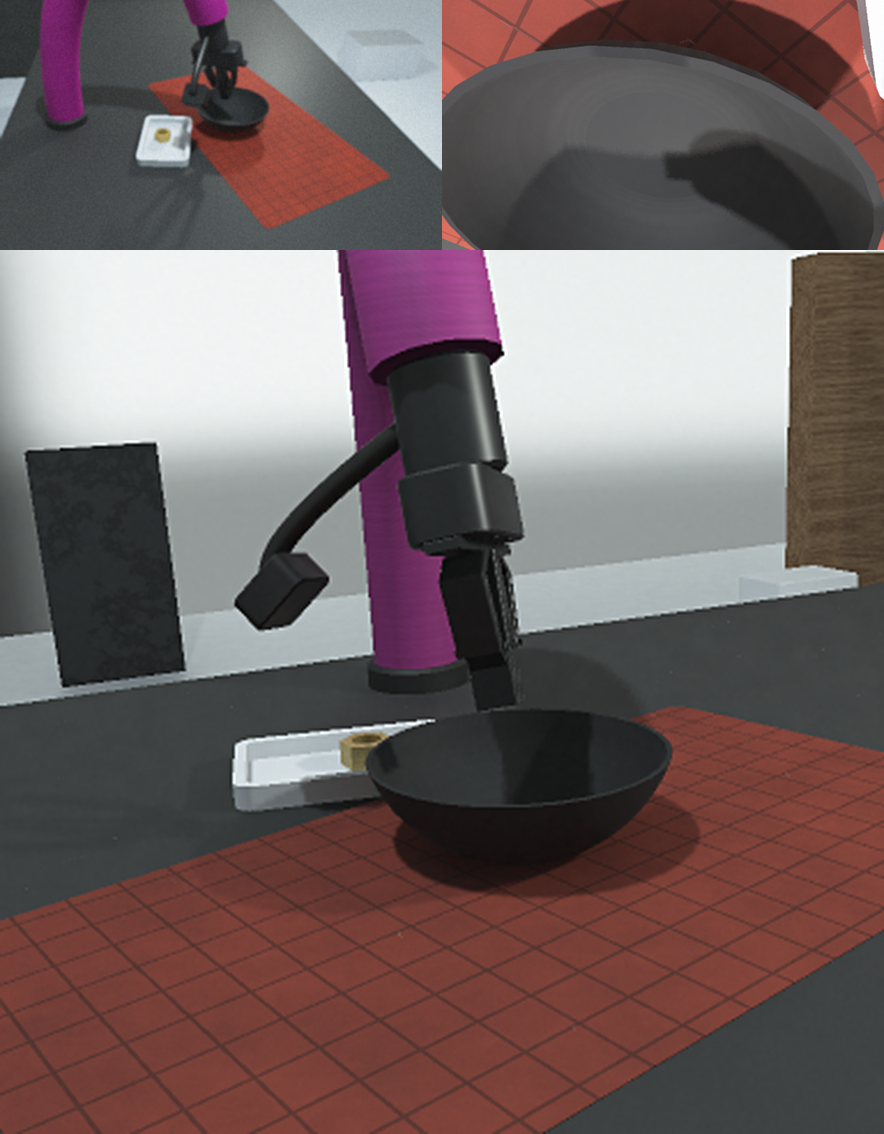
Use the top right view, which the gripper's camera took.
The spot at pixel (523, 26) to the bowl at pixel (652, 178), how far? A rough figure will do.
4 inches

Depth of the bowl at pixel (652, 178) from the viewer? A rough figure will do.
8 inches

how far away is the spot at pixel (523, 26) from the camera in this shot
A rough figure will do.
6 inches

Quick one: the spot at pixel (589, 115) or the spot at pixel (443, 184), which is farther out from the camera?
the spot at pixel (589, 115)

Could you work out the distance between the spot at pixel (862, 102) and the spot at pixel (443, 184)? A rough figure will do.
7 inches

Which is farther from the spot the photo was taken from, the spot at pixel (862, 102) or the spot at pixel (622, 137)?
the spot at pixel (622, 137)

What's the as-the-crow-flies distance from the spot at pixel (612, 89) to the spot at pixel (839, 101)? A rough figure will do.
4 inches

